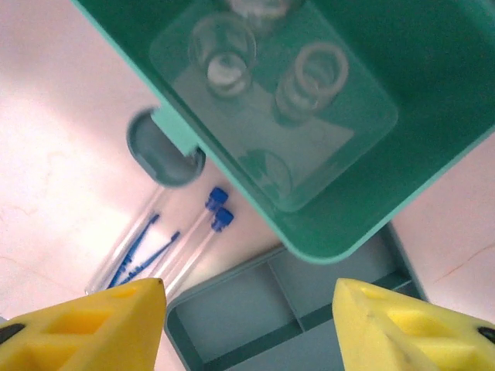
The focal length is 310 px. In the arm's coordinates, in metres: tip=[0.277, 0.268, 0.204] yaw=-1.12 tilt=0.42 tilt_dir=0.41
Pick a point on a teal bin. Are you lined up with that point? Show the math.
Teal bin: at (448, 69)
Going straight down, the gripper lands at: (245, 213)
Offset right in the picture ≈ 0.133 m
Offset up in the picture ≈ 0.105 m
Picture right, in the arm's axes = (cos(yaw), sin(yaw)) = (cos(-1.12), sin(-1.12)) = (0.436, -0.900)
Picture up, in the arm's axes = (-sin(yaw), cos(yaw)) = (0.900, 0.436)
Move = offset right · picture right + offset up · picture up = 0.133 · (0.436, -0.900) + 0.105 · (0.900, 0.436) = (0.152, -0.074) m
New position = tip + move = (0.277, 0.268) + (0.152, -0.074) = (0.429, 0.194) m
Length of the move = √(0.152² + (-0.074)²) = 0.169 m
Lined up (within 0.02 m)? 0.169 ≥ 0.02, so no
